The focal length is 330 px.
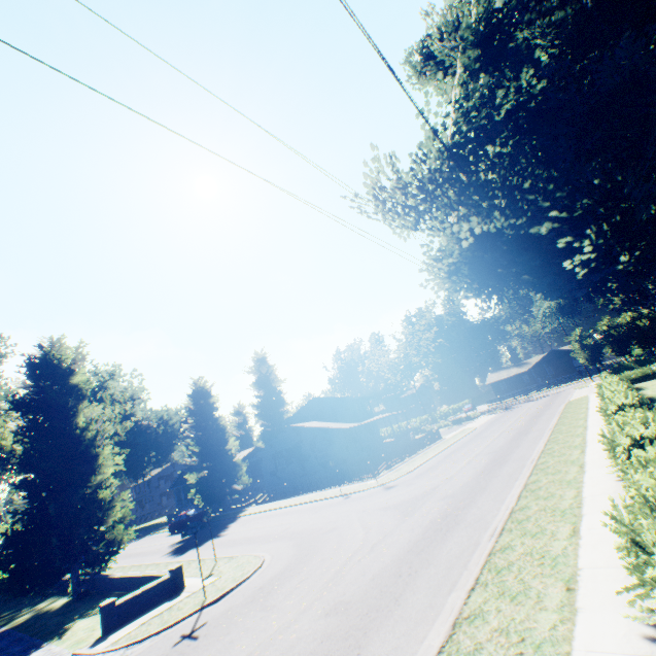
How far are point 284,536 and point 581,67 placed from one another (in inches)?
860

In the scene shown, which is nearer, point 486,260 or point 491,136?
point 491,136

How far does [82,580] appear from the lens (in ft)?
63.0

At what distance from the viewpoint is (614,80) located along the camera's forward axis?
26.0ft

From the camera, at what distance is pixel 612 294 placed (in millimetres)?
17004

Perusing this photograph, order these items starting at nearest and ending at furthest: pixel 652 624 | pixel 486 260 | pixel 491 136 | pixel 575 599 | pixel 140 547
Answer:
pixel 652 624 < pixel 575 599 < pixel 491 136 < pixel 486 260 < pixel 140 547

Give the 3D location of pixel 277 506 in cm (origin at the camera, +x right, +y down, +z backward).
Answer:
(-424, 1499, -2769)

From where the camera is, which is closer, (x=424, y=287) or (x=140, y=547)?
(x=424, y=287)

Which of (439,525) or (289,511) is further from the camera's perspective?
(289,511)

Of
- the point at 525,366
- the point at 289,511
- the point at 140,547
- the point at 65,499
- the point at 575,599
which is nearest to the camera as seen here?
the point at 575,599

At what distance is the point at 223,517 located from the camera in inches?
1262

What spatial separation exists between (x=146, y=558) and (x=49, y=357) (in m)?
16.1

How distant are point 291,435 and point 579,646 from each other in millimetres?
34926

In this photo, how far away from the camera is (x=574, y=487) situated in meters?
10.4

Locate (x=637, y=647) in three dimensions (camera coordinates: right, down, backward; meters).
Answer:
(4.11, 4.23, -4.38)

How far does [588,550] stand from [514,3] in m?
14.2

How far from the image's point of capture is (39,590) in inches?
650

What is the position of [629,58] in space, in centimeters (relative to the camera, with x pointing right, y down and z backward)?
(987, -881, -1078)

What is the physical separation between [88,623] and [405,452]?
24.0 m

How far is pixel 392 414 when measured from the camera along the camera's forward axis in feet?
138

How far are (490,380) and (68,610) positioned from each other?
266 ft

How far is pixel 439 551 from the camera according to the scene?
9.40m

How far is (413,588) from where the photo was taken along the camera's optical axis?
790 cm
